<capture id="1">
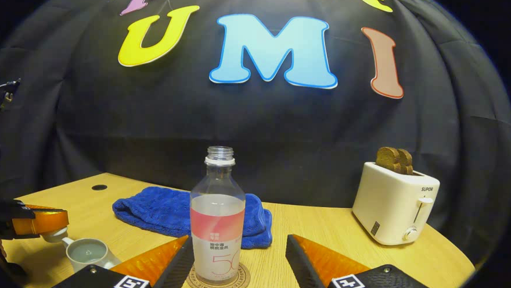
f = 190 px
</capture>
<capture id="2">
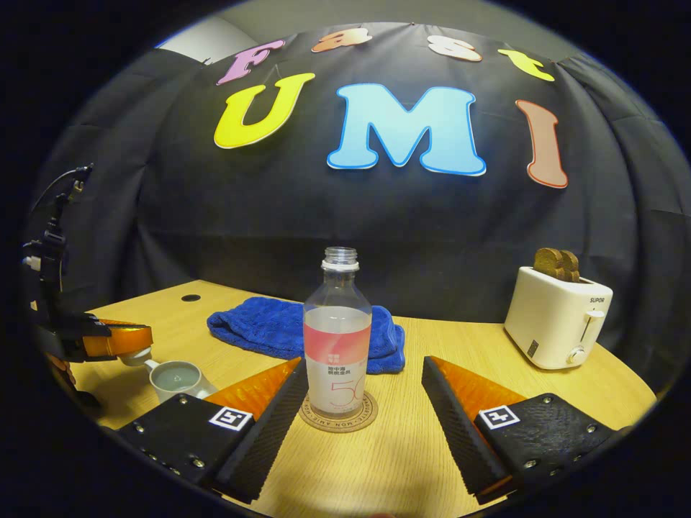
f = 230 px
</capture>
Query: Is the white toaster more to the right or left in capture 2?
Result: Right.
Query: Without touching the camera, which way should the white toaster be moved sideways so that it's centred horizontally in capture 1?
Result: Left.
